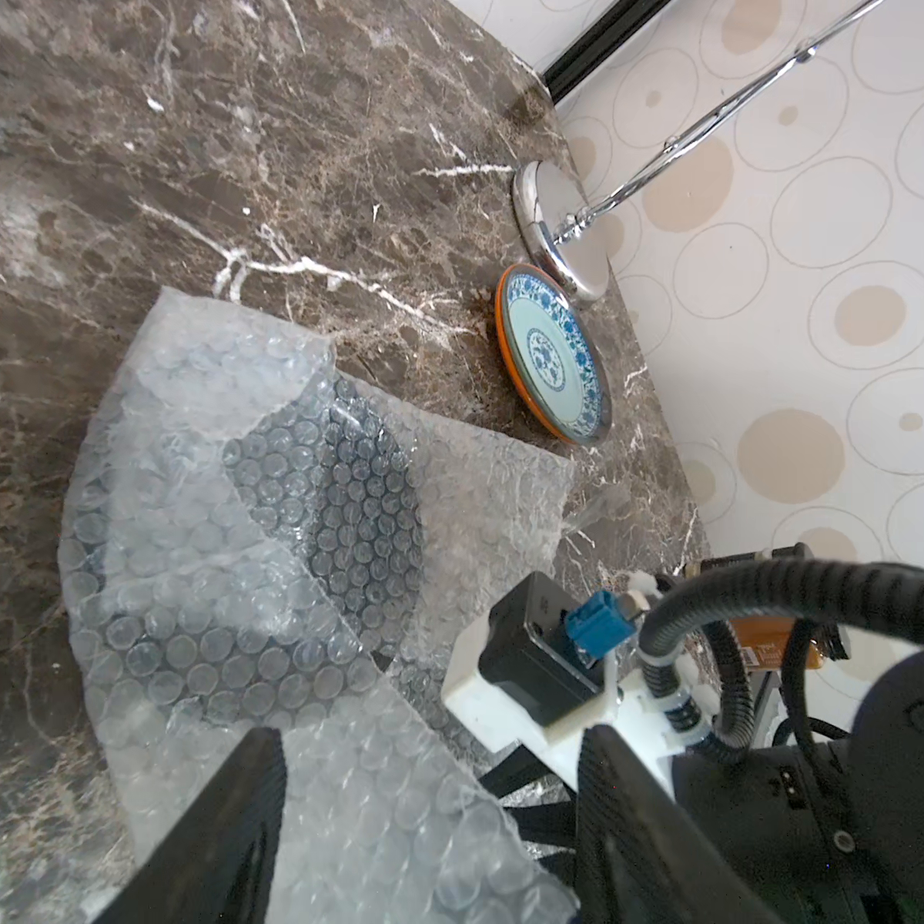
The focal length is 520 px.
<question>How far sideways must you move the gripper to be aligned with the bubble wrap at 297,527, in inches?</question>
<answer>2.3 inches left or so.</answer>
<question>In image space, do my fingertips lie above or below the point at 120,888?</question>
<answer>The fingertips appear above the point at 120,888 in the picture.</answer>
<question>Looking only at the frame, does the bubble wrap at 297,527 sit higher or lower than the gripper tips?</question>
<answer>The bubble wrap at 297,527 is higher in the frame.</answer>
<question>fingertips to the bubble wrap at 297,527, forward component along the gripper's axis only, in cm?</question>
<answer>Something like 13.1 centimetres.</answer>
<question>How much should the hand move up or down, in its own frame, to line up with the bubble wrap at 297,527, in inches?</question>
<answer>Shift 1.6 inches down.</answer>
